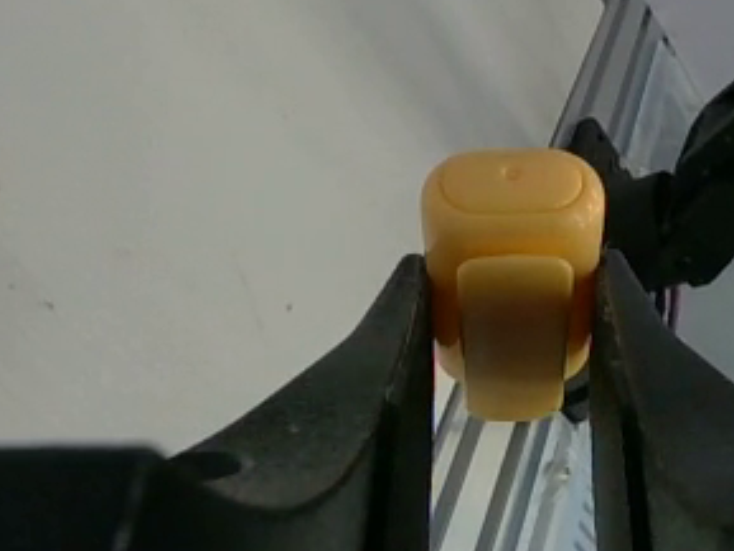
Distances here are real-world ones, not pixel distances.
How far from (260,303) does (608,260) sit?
25.2cm

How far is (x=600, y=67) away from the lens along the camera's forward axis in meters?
0.666

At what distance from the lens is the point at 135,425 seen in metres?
0.326

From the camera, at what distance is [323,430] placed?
0.293 feet

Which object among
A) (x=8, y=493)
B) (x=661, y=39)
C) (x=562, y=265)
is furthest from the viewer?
(x=661, y=39)

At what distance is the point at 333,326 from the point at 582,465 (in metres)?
0.181

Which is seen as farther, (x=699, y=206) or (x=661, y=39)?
(x=661, y=39)

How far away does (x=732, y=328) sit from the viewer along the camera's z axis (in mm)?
724

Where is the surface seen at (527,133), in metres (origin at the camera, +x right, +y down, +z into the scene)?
(0.092, -0.082, 0.566)

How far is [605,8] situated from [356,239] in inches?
14.85

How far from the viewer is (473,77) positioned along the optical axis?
1.750 feet

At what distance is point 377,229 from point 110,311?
0.464ft

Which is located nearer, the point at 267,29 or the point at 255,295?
the point at 255,295

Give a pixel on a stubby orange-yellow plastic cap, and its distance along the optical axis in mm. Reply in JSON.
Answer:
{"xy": [509, 275], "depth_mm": 127}

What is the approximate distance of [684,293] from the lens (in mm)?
674

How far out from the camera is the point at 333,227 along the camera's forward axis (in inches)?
16.42

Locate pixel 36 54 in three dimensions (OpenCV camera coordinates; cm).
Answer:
(-10.4, -7.1, 33.0)

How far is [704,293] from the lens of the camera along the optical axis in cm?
70.3
